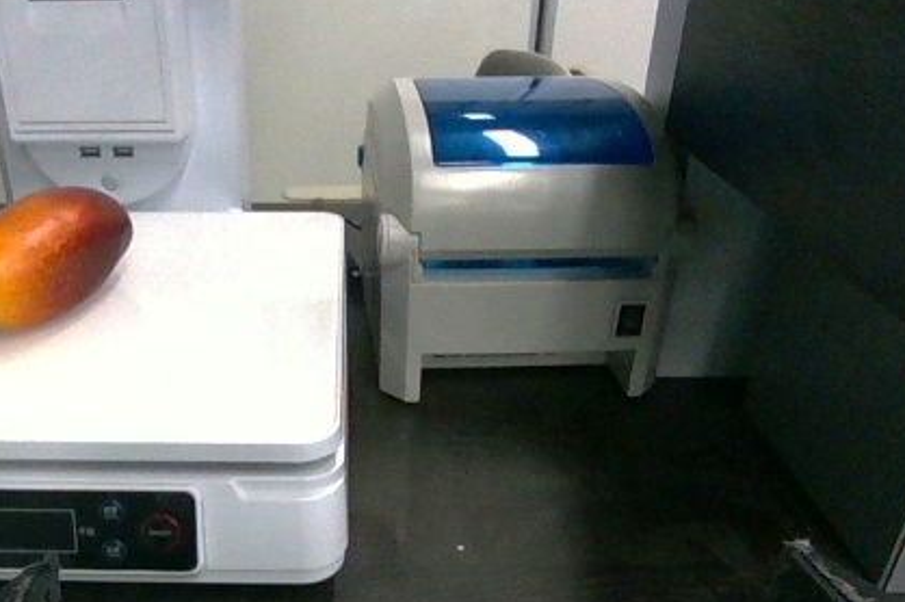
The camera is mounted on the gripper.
(1) Check whether the white printer at [518, 191] sits less than 30 cm away from the jaw tips. Answer yes or no.
Solution: no
